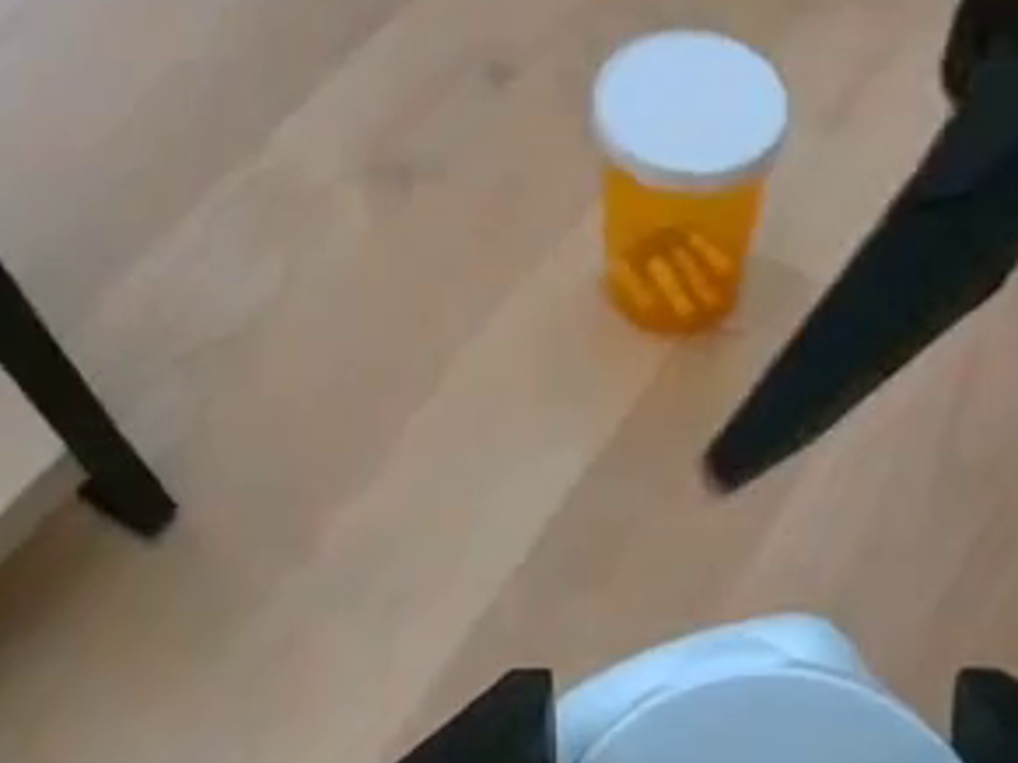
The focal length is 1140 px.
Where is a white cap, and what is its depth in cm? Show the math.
Pixel: (687, 99)
Endpoints: (596, 110), (788, 110)
Apparent size = 788 - 596 = 192 px
True size: about 4.4 cm
Depth = focal length * true size / apparent size = 1140 * 4.4 / 192 = 26.1 cm
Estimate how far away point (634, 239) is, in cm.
28.4
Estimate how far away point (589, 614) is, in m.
0.276
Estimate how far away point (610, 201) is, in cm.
28.1
